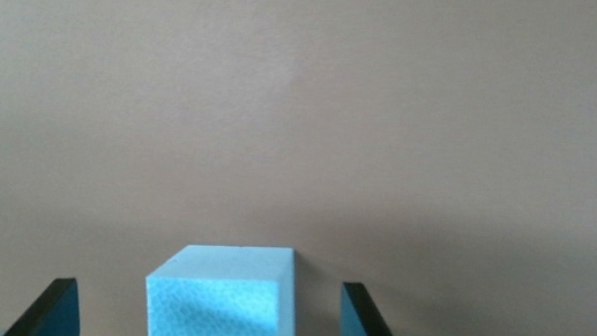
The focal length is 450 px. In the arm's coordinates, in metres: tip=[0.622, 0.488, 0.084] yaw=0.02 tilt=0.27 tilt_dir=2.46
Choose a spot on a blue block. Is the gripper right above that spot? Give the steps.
Blue block: pixel (221, 300)
Going straight down, the gripper lands at: (233, 268)
Gap right in the image ≈ -0.003 m
Gap up in the image ≈ -0.012 m
Image right, in the arm's axes = (cos(yaw), sin(yaw)) = (cos(0.02), sin(0.02)) = (1.000, 0.020)
Image up, in the arm's axes = (-sin(yaw), cos(yaw)) = (-0.020, 1.000)
Move = gap right * image right + gap up * image up = -0.003 * (1.000, 0.020) + (-0.012) * (-0.020, 1.000) = (-0.003, -0.012) m
Goal = tip + move = (0.622, 0.488) + (-0.003, -0.012) = (0.619, 0.476) m
Distance to move = sqrt((-0.003)^2 + (-0.012)^2) = 0.012 m
Lined up (within 0.02 m)? 0.012 < 0.02, so yes
